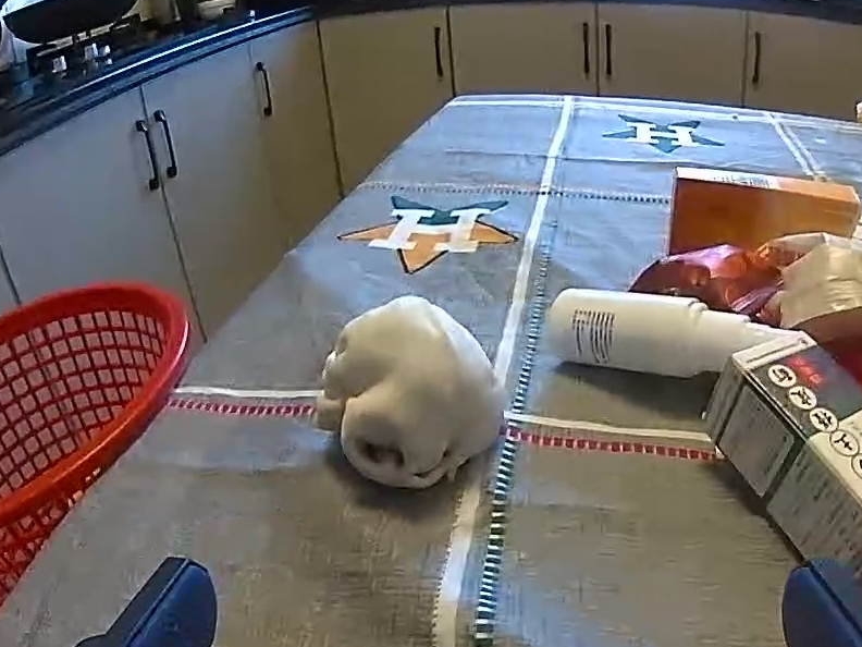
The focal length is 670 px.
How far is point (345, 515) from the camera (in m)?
0.204
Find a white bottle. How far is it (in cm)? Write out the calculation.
Location: (653, 334)
Edge pixels: (661, 375), (671, 296)
Span in pixels = √((671 - 661)² + (375 - 296)²) = 80 px
True span ≈ 3.0 cm
Depth = focal length · true span / span in pixels = 670 · 3.0 / 80 = 25.1 cm
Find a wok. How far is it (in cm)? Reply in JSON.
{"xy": [84, 10], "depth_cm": 99.2}
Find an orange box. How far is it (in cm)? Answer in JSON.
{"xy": [719, 206], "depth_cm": 32.9}
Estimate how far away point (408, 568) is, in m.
0.185
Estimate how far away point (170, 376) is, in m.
0.259
